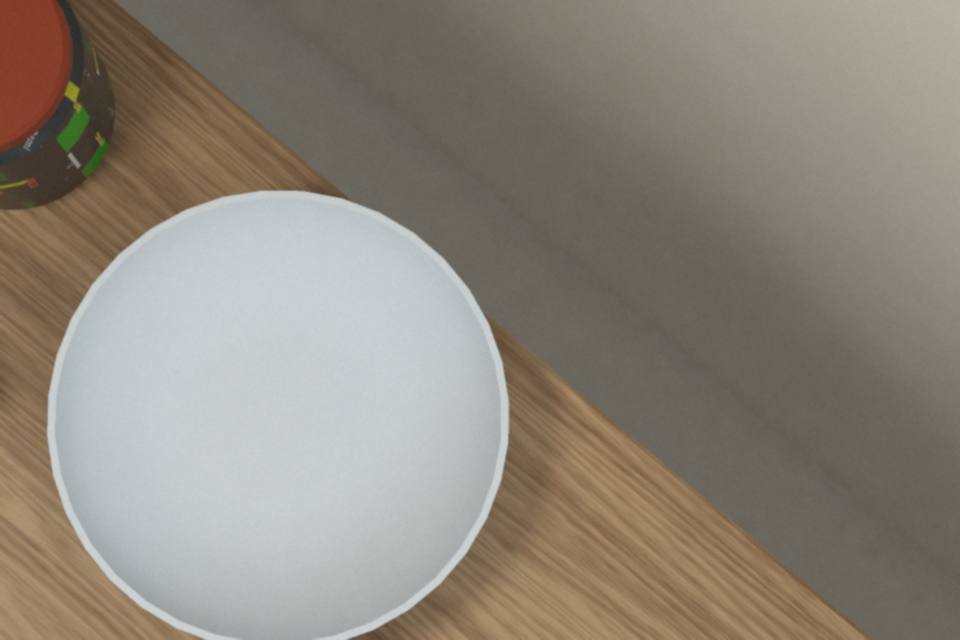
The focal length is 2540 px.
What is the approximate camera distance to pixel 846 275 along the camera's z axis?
4.324 feet

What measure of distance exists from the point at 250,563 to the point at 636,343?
89.0 cm

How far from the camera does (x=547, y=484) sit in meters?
1.08

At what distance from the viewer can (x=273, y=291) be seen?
3.536ft

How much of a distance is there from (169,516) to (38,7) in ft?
0.74

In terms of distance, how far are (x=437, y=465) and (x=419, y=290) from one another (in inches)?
2.90

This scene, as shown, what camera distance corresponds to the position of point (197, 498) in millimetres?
1071

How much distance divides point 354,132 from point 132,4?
0.20 m

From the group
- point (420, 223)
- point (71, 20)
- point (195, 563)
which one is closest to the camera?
point (71, 20)

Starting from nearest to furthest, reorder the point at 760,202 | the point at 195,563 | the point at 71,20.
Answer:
1. the point at 71,20
2. the point at 195,563
3. the point at 760,202

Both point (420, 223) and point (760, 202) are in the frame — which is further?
point (420, 223)

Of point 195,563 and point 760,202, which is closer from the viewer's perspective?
point 195,563

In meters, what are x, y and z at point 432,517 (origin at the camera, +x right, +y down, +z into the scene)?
(-0.020, 0.082, 1.057)

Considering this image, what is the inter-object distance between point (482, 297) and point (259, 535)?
0.87m

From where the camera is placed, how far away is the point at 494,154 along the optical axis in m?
1.78

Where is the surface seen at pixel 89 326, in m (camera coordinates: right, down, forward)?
(-0.160, 0.003, 1.045)

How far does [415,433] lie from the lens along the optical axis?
1.07 meters

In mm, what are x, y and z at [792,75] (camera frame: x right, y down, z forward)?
(132, -103, 1077)

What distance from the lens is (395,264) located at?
1.06 m

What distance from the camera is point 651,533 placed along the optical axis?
3.540 feet

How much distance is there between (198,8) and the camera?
1942 millimetres

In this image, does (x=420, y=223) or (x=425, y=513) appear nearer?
(x=425, y=513)

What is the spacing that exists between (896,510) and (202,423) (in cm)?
86.6
